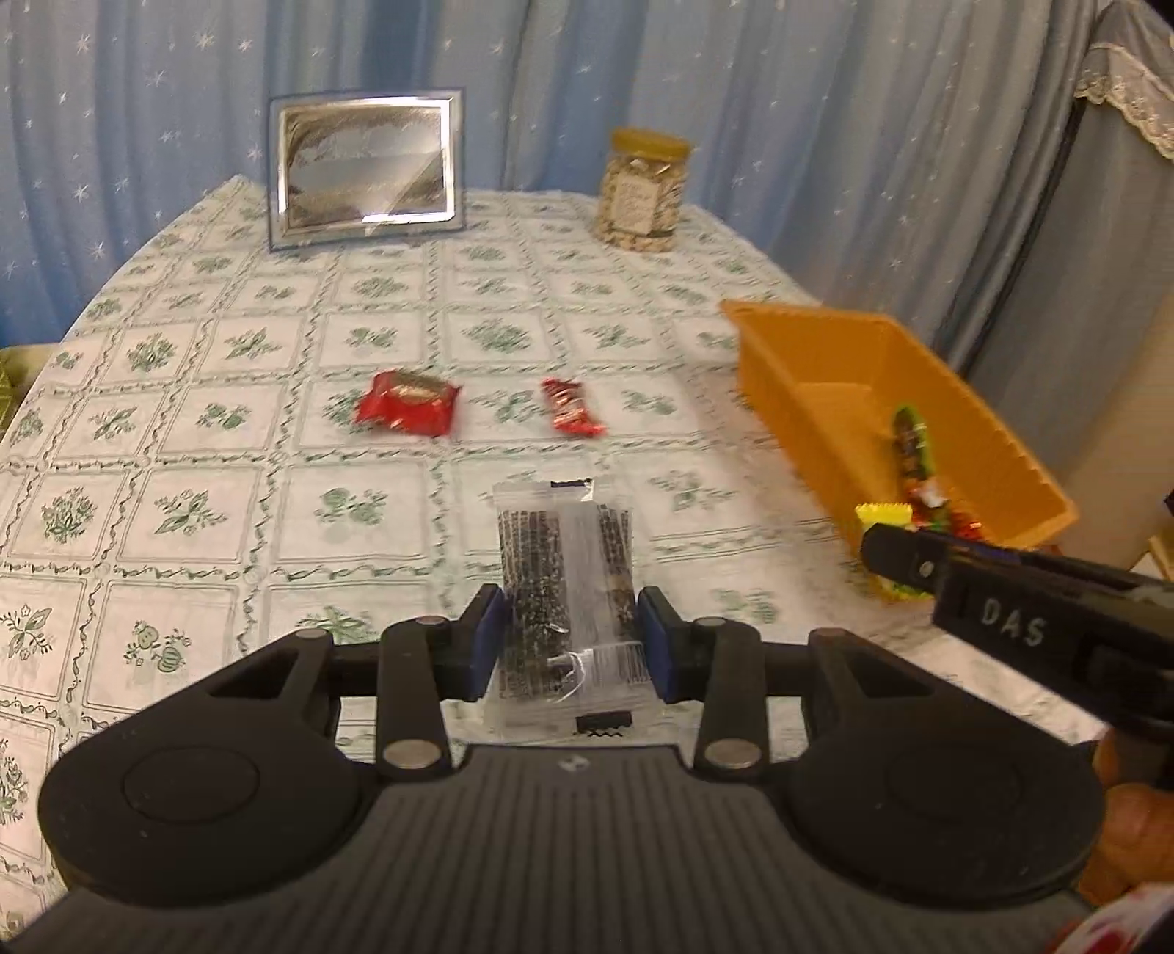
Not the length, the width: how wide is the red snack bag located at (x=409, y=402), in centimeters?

3.7 centimeters.

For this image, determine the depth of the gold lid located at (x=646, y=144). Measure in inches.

21.5 inches.

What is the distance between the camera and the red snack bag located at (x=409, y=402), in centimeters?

32.4 centimeters.

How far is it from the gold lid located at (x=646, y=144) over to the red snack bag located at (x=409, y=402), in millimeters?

435 millimeters.

